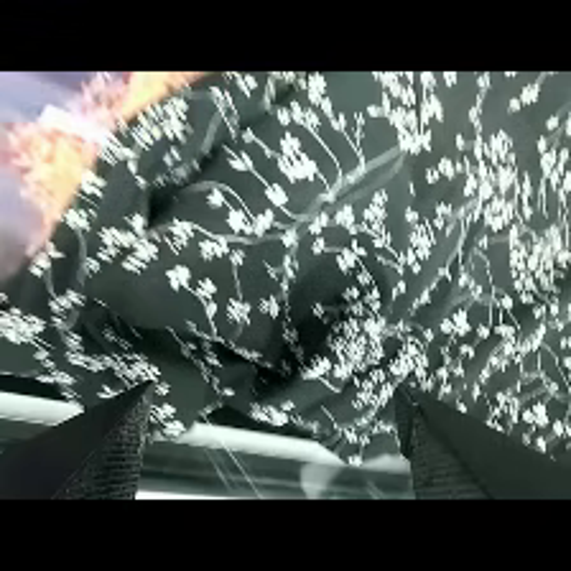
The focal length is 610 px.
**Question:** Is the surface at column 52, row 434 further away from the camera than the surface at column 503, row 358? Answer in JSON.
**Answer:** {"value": false}

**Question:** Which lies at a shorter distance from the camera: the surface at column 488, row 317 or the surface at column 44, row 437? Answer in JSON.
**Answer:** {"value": "surface at column 44, row 437"}

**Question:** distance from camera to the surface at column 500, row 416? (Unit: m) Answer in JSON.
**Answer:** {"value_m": 0.401}

